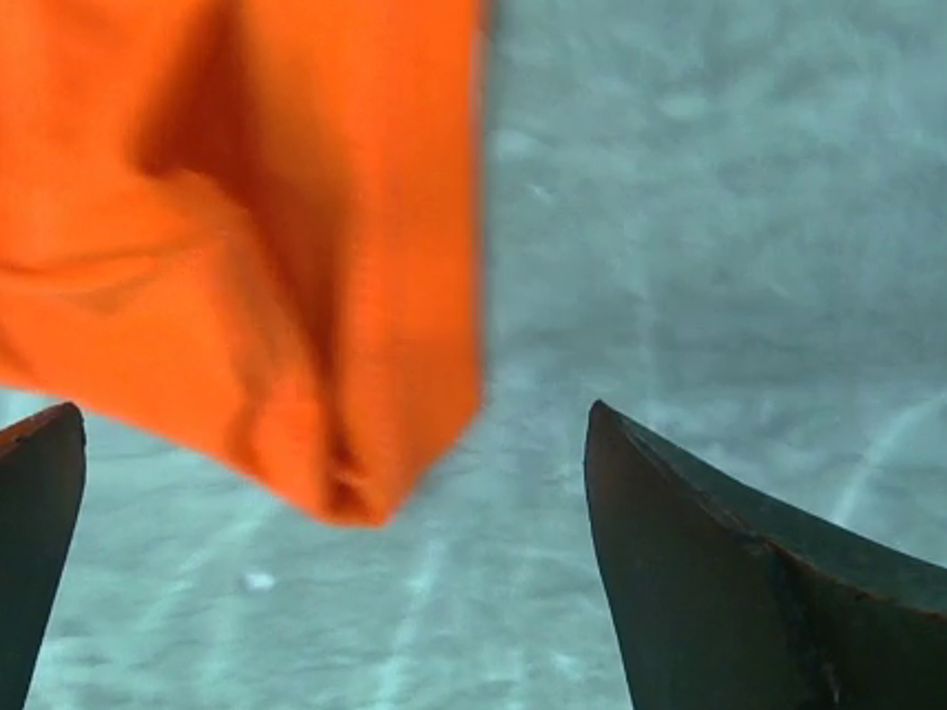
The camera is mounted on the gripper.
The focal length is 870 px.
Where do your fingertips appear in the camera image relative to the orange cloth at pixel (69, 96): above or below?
below
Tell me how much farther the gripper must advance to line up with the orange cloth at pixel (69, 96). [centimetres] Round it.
10
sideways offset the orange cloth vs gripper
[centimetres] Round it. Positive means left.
7
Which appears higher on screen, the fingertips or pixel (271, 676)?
the fingertips
